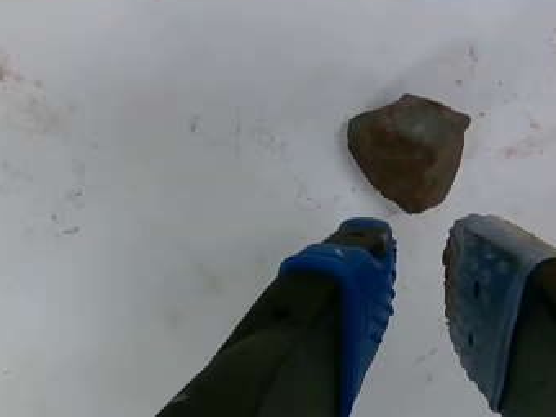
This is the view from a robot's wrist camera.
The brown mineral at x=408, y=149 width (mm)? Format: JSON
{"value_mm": 26}
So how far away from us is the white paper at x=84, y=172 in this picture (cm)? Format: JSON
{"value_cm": 14.6}
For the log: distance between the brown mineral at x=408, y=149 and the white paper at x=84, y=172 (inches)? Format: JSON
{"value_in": 2.9}
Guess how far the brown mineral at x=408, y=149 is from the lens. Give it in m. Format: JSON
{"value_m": 0.129}
